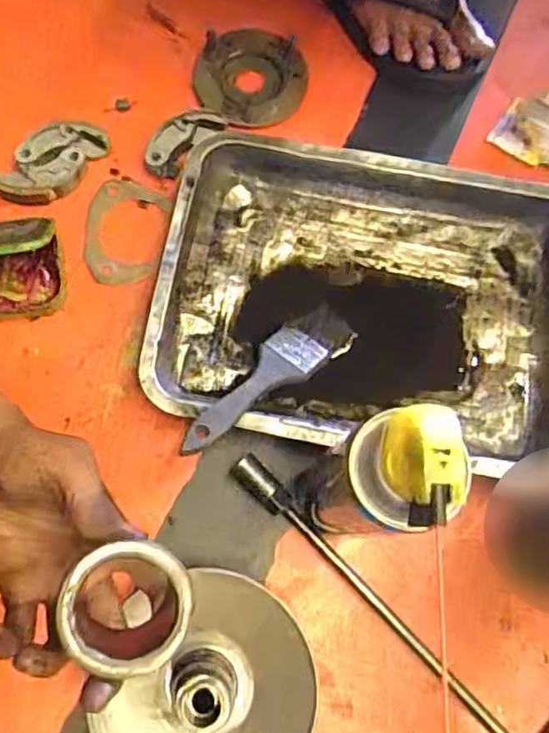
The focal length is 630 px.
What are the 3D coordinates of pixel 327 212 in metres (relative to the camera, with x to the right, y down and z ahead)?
(0.047, -0.139, 0.576)

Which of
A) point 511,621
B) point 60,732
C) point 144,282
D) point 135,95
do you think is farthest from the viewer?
point 135,95

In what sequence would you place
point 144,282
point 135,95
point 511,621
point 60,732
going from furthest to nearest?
point 135,95 → point 144,282 → point 511,621 → point 60,732

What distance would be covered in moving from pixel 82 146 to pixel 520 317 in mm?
421

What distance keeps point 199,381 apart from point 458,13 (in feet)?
1.406

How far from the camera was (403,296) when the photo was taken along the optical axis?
0.563m

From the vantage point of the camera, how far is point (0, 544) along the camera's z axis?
31.7 cm

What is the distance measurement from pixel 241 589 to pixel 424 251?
33.3cm

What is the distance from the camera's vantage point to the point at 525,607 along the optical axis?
0.490 metres

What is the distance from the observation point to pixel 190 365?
1.720ft

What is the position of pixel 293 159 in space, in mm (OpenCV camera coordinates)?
(15, -182, 559)

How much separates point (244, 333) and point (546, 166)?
0.331 meters

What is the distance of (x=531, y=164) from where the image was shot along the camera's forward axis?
61.7 cm

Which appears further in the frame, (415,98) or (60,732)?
(415,98)

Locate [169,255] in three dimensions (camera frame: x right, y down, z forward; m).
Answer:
(-0.088, -0.092, 0.519)

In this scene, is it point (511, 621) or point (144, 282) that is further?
point (144, 282)

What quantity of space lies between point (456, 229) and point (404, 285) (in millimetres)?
70

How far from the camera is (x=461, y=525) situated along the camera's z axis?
50.2 centimetres

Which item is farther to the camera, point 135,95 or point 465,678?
point 135,95

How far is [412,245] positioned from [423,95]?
17.0 cm

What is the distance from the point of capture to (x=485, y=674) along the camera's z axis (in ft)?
1.556

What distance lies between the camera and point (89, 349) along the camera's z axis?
53.6cm

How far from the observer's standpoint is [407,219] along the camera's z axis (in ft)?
1.889
